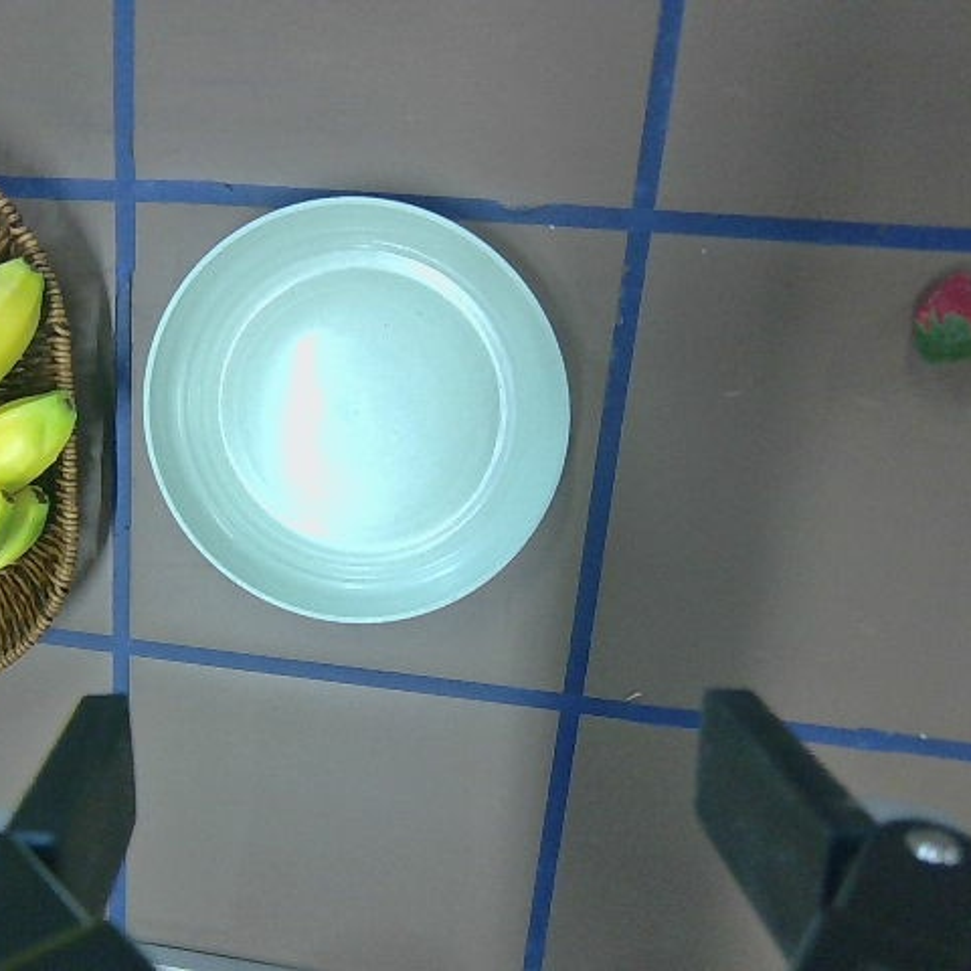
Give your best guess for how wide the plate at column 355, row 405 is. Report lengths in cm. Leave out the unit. 19.5
